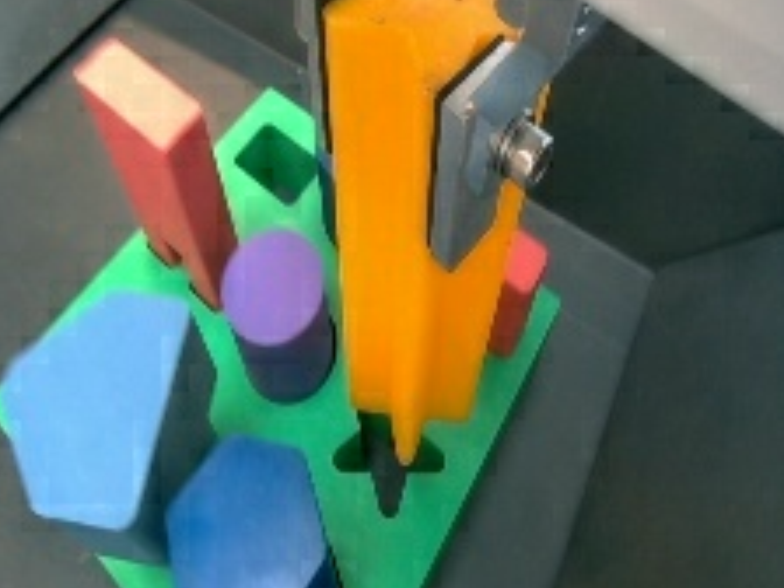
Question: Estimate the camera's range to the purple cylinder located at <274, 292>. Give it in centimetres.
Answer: about 26.0 cm

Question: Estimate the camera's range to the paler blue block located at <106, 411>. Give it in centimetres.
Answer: about 18.1 cm

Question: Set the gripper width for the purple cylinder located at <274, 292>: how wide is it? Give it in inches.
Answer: about 1.8 in

